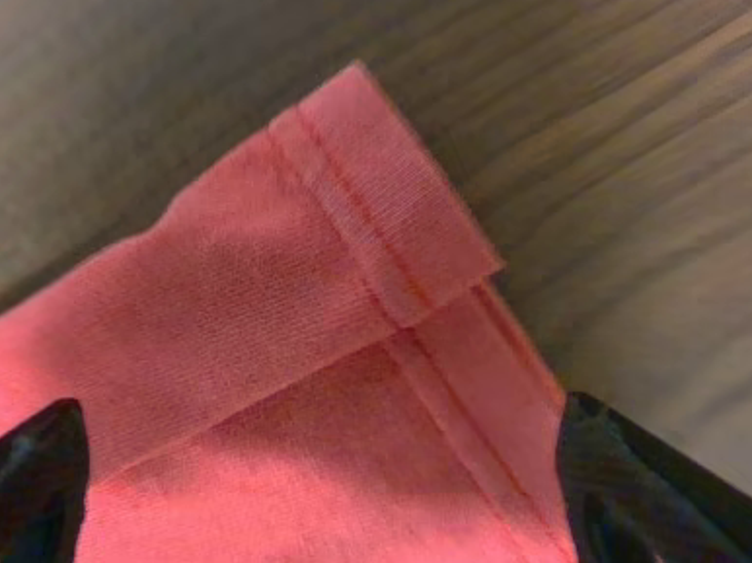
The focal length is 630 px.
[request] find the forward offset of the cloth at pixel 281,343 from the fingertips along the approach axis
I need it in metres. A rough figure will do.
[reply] 0.02 m
